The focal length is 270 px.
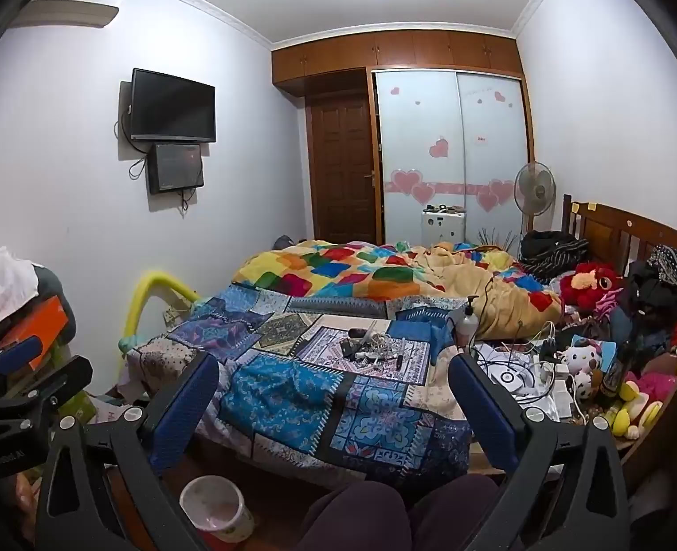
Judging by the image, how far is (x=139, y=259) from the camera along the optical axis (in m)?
1.195

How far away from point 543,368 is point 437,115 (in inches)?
90.70

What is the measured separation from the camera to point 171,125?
1188 mm

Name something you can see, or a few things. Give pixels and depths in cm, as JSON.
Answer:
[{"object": "patchwork bed", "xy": [295, 399], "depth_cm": 56.6}]

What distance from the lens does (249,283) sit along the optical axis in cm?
115.5

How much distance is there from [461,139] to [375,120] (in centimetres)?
80.6

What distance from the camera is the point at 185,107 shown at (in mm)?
1248

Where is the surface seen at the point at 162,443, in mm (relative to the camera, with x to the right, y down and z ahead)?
(-61, 58, 67)

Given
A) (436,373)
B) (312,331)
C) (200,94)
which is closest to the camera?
(436,373)

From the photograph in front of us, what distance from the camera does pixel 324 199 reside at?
3283 mm

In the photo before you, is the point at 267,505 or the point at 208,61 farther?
the point at 208,61

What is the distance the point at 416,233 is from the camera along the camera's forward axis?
249.4cm

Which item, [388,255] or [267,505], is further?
[388,255]

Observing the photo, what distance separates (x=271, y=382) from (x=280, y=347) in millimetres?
136

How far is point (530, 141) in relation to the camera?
187.7 centimetres

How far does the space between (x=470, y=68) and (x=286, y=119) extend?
204.5cm

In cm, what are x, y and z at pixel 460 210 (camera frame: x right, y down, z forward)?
(100.8, -53.9, 205.9)

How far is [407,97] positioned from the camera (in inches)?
81.83
